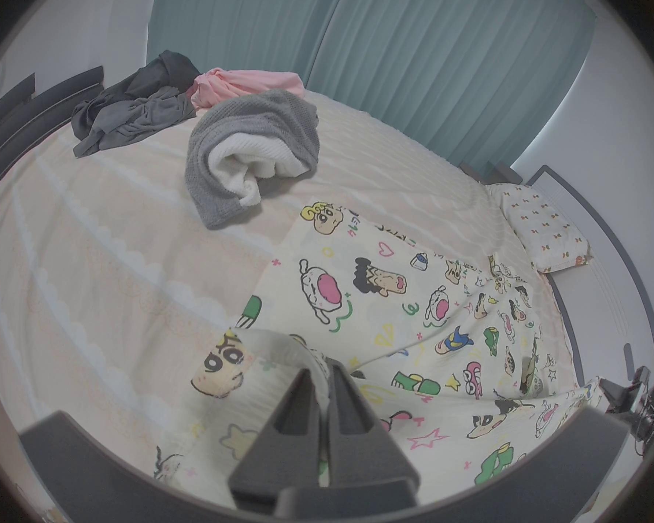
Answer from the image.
Input: Can you tell how far the spot at pixel x=381, y=286 is from the camera?
[1] 25.8 centimetres
[2] 36.2 centimetres
[3] 18.4 centimetres
Output: [3]
Input: Can you tell how far the spot at pixel x=285, y=177 is from the camera?
[1] 13.6 centimetres
[2] 24.4 centimetres
Output: [2]
Input: Can you tell how far the spot at pixel x=291, y=244 is from the camera?
[1] 38.7 centimetres
[2] 17.9 centimetres
Output: [2]
Input: Can you tell how far the spot at pixel x=331, y=312 is from the camera?
[1] 7.7 centimetres
[2] 15.3 centimetres
Output: [2]
Input: Can you tell how far the spot at pixel x=173, y=197 is from the camera?
[1] 25.8 centimetres
[2] 6.4 centimetres
[3] 16.2 centimetres
[4] 10.2 centimetres
Output: [3]
Input: Can you tell how far the spot at pixel x=373, y=208 is from the camera?
[1] 19.3 centimetres
[2] 13.7 centimetres
[3] 27.1 centimetres
Output: [3]
